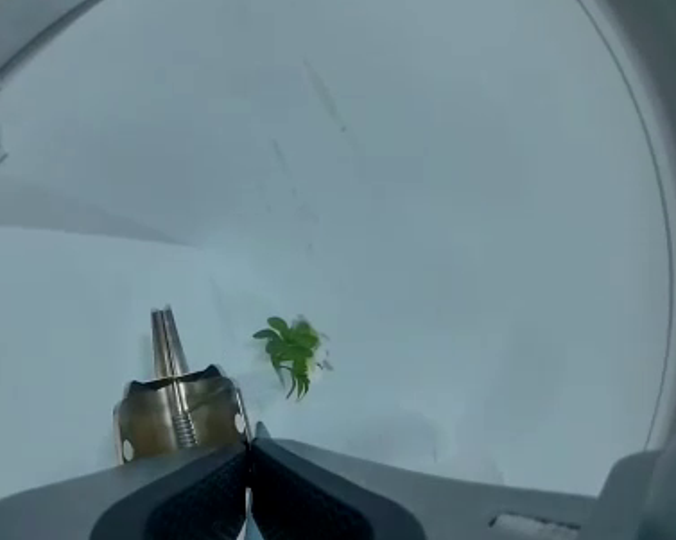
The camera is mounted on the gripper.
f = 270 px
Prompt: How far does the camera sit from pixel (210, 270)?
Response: 0.416 m

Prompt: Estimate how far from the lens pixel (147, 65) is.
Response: 0.371 m

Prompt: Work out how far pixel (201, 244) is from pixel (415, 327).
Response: 0.404 m

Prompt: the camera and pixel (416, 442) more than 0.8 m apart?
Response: no

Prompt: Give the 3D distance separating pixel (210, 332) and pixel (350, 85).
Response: 0.501 m

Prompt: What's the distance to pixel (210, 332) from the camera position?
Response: 0.408 m

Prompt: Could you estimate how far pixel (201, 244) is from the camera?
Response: 0.411 m

